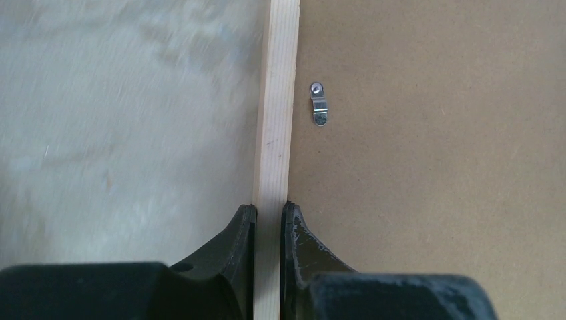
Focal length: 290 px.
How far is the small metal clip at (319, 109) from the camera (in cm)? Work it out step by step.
Real size ≈ 2.5 cm
Edges: (316, 82), (322, 125)
Size in the image = √((322 − 316)² + (125 − 82)²) = 43 px
Distance = focal length × real size ÷ size in the image = 290 × 2.5 ÷ 43 = 16.9 cm
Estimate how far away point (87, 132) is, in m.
0.136
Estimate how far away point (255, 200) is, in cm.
15.0
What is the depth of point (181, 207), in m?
0.149
